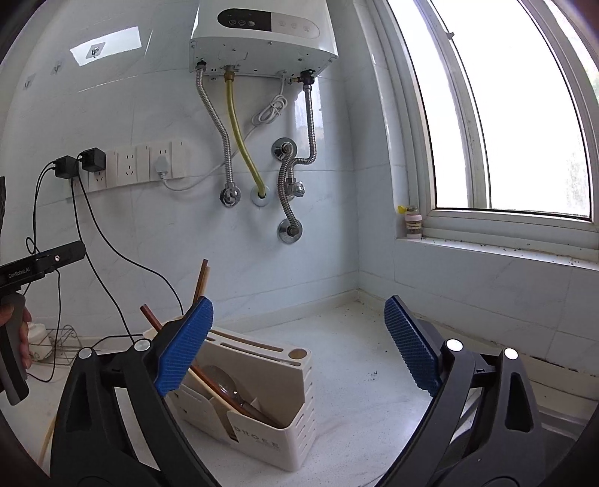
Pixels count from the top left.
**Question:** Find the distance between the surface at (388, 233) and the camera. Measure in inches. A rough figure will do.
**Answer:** about 22in

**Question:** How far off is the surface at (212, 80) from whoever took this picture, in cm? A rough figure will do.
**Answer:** about 45cm

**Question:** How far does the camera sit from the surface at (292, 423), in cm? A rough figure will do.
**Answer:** about 16cm

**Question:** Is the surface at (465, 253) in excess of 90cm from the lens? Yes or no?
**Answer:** no

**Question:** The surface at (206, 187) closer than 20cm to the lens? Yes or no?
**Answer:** no

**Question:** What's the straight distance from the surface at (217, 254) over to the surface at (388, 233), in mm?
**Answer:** about 425mm

